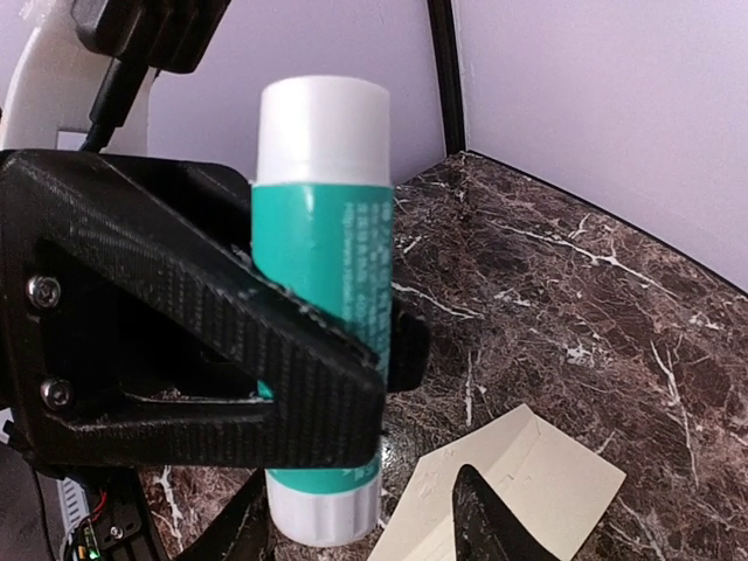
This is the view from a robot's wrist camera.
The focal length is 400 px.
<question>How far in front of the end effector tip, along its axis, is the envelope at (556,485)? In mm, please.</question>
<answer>The forward distance from the fingertips along the gripper's axis to the envelope at (556,485) is 125 millimetres.</answer>
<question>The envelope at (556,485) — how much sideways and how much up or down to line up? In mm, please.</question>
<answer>Lining the jaws up with the envelope at (556,485) requires a translation of 168 millimetres to the right and 200 millimetres down.</answer>
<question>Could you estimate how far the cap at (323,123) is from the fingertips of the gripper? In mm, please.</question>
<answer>Measured at the fingertips, my distance to the cap at (323,123) is 85 millimetres.</answer>
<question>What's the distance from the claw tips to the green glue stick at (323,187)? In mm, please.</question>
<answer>The green glue stick at (323,187) lies roughly 76 millimetres from the fingertips.</answer>
